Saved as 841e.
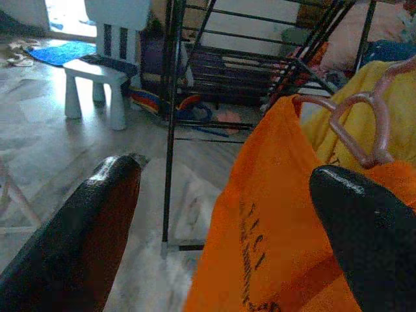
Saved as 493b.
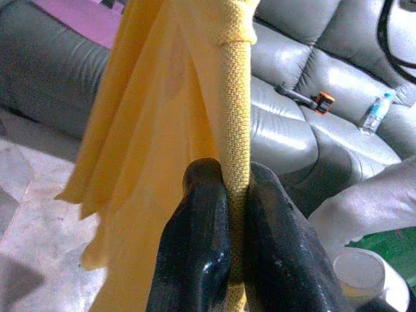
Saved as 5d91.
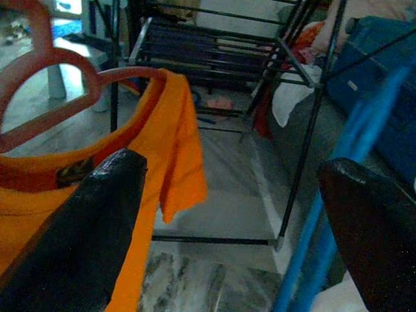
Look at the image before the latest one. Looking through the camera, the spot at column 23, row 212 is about 76 centimeters away.
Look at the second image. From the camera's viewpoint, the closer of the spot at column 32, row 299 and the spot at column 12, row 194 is the spot at column 32, row 299.
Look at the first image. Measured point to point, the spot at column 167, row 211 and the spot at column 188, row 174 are 35 centimeters apart.
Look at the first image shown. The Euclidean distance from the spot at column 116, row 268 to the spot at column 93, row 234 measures 2 centimeters.
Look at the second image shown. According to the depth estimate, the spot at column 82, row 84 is 77 centimeters from the camera.
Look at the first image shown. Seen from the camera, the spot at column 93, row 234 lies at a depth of 6 centimeters.
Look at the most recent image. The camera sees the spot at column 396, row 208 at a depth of 7 centimeters.
